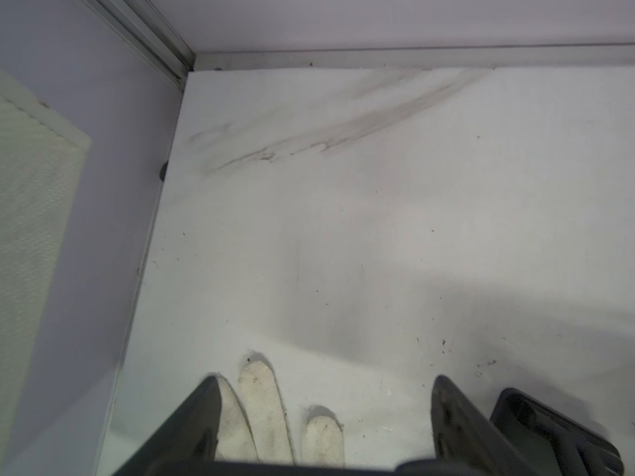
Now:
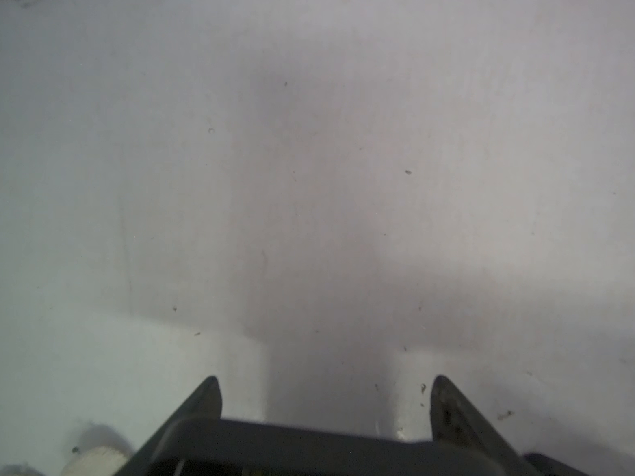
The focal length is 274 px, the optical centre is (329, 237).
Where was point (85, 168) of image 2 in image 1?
[285, 225]
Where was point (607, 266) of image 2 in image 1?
[541, 280]
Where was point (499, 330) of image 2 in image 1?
[484, 312]
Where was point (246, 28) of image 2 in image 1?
[360, 169]
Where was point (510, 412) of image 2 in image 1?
[494, 361]
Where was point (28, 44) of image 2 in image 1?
[269, 175]
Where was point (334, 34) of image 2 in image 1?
[398, 172]
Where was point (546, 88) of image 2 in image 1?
[498, 194]
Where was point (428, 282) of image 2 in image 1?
[444, 284]
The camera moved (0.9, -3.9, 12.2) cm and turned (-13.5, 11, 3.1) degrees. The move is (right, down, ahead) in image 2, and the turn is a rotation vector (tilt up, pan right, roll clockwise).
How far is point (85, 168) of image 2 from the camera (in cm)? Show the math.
Same point in image 1: (285, 225)
Lens distortion: small
Without the rotation = (285, 225) rotated by (13.5, -11, -3.1) degrees = (223, 160)
Disparity in x = 223 - 85 = 138 px
Pixels from centre = 223 - 329 = -106 px
Depth = (focal length · move right - pixels from centre · move ahead) / disparity = (274 · 0.9 - (-106) · 12.2) / 138 = (246.6 - (-1293.2)) / 138 = 1539.8 / 138 = 11.2 cm
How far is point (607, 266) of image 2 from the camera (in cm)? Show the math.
Same point in image 1: (541, 280)
Lens distortion: small
Without the rotation = (541, 280) rotated by (13.5, -11, -3.1) degrees = (466, 205)
Disparity in x = 466 - 607 = -141 px
Pixels from centre = 466 - 329 = 137 px
Depth = (focal length · move right - pixels from centre · move ahead) / disparity = (274 · 0.9 - 137 · 12.2) / (-141) = (246.6 - 1671.4) / (-141) = -1424.8 / (-141) = 10.1 cm
